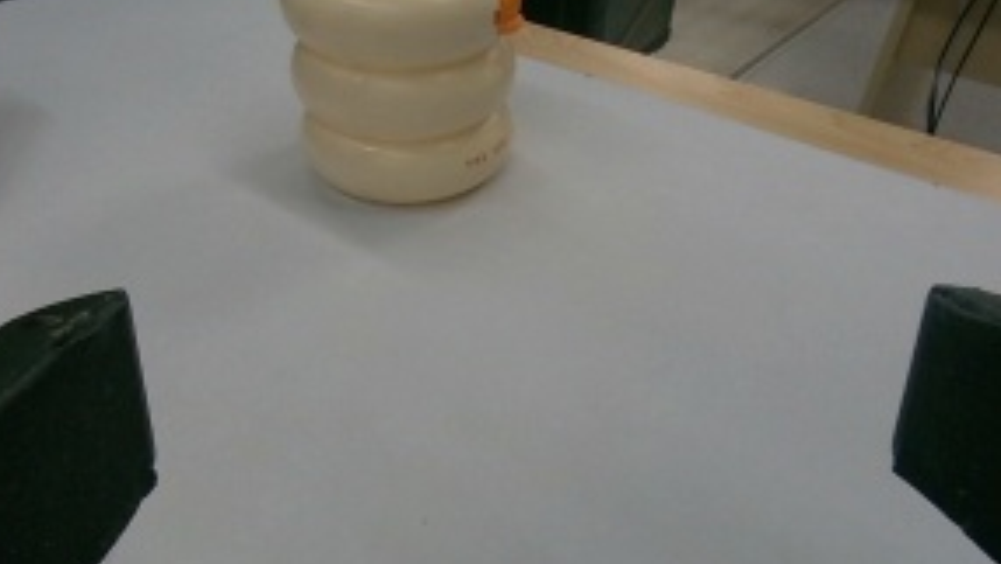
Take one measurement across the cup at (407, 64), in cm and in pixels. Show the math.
Physical size ≈ 9.7 cm
Opposite edges: (292, 76), (511, 54)
Size in pixels = √((511 - 292)² + (76 - 54)²) = 220 px
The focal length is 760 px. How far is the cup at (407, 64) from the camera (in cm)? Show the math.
Depth = focal length × physical size / size in pixels = 760 × 9.7 / 220 = 33.5 cm
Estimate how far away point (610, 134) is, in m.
0.410
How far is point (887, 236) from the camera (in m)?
0.341
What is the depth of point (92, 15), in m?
0.532
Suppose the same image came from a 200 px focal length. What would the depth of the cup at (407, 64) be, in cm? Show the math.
Depth = focal length × physical size / size in pixels = 200 × 9.7 / 220 = 8.8 cm
